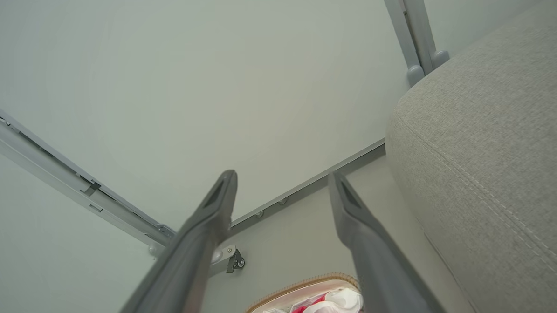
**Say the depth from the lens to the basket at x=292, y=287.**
45.7 cm, roughly.

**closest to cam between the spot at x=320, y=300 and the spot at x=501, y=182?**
The spot at x=501, y=182, it seems.

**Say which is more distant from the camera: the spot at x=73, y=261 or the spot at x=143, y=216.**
The spot at x=143, y=216 lies farther out.

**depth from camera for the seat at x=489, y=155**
Its depth is about 21.8 cm.

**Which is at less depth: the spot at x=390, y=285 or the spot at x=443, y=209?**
Going with the spot at x=390, y=285.

